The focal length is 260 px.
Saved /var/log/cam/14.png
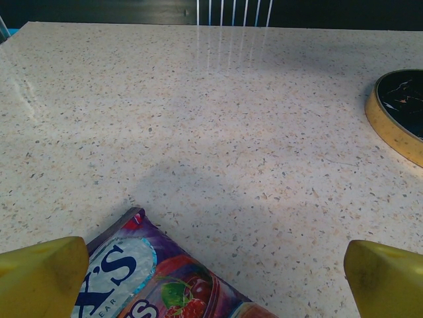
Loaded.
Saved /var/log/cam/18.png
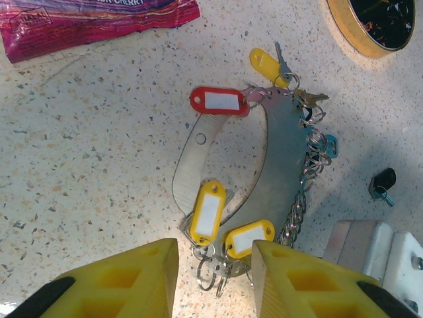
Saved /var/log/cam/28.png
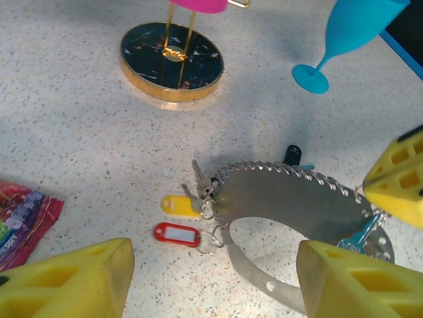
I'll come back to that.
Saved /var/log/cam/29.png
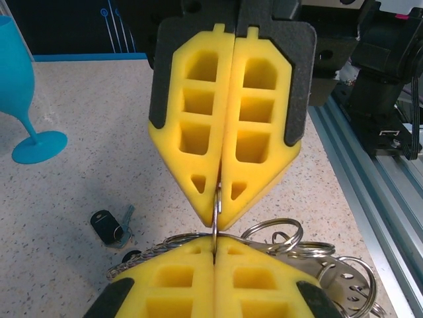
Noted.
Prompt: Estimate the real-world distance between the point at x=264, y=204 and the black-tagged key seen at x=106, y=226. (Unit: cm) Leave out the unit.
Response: 17.1

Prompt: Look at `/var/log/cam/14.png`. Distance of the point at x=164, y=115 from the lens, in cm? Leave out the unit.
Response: 25.7

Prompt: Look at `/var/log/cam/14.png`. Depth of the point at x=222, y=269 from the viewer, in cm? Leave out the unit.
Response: 16.0

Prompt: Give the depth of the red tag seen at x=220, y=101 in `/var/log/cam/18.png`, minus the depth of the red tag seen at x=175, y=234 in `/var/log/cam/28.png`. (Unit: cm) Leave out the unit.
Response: -5.7

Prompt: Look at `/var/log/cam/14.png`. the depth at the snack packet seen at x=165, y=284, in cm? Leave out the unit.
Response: 12.4

